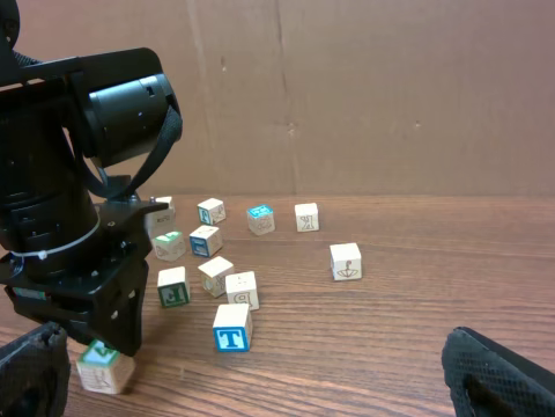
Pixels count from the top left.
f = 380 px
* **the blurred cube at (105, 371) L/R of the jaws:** left
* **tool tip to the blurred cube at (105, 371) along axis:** 5 inches
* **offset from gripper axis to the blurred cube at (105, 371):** left by 5 inches; down by 6 inches
